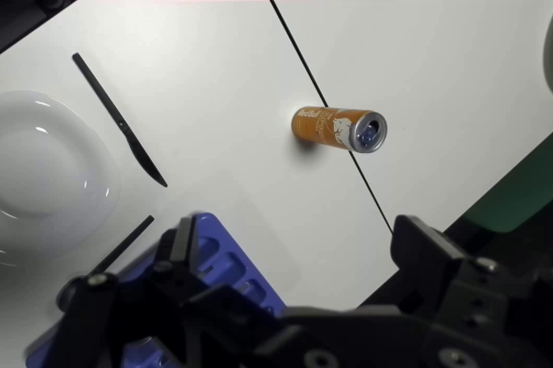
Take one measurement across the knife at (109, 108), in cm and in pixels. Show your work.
Real size ≈ 21.0 cm
Opposite edges: (74, 54), (159, 183)
Apparent size = √((159 - 74)² + (183 - 54)²) = 154 px
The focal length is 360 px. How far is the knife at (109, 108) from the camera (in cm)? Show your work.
Distance from the camera = focal length · real size / apparent size = 360 · 21.0 / 154 = 49.1 cm
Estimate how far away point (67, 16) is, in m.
0.46
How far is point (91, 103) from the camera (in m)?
0.49
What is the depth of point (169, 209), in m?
0.56
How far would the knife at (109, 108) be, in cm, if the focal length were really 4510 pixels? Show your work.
Distance from the camera = focal length · real size / apparent size = 4510 · 21.0 / 154 = 615.0 cm
